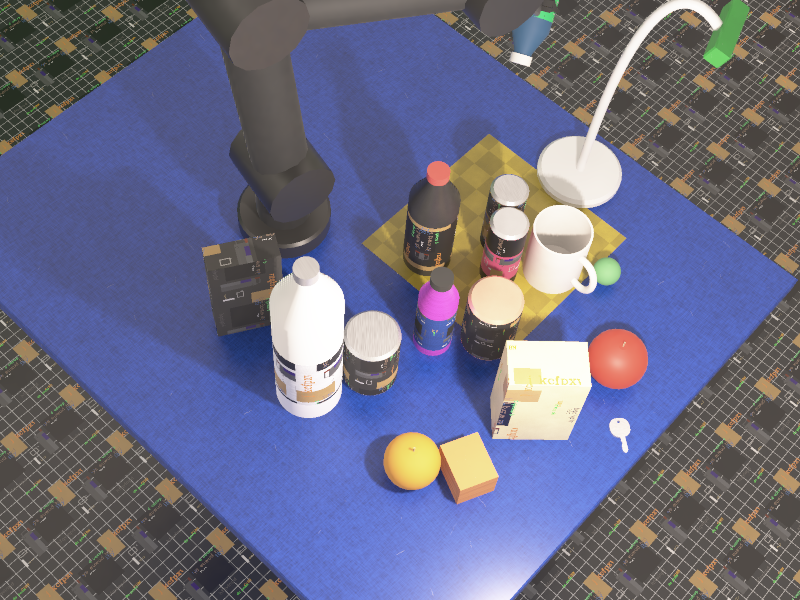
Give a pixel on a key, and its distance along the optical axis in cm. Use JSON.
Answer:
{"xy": [620, 431], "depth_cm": 159.9}

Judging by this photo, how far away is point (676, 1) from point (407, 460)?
0.65 m

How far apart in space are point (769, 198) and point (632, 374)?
153.2 centimetres

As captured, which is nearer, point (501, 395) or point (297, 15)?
point (297, 15)

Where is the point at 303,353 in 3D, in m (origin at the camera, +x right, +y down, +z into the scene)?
(-0.114, 0.063, 1.426)

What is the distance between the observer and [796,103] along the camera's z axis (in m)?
3.10

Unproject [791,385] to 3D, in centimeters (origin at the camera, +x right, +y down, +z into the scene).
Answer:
(87.8, 19.2, 269.7)

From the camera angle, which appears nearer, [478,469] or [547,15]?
[478,469]

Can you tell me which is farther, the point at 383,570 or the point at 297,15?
the point at 383,570

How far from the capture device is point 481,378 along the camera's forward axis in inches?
64.21

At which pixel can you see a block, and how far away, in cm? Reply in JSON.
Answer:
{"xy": [467, 468], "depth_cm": 151.3}

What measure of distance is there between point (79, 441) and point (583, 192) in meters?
1.30

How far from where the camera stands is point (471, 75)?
189.2cm

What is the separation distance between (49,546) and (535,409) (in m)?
1.32

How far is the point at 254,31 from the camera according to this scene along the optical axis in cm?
128.3

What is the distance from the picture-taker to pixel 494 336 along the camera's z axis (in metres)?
1.58

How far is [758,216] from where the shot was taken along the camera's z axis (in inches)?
114.97

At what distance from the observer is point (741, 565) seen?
2.48 meters

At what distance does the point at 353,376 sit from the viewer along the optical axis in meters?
1.57
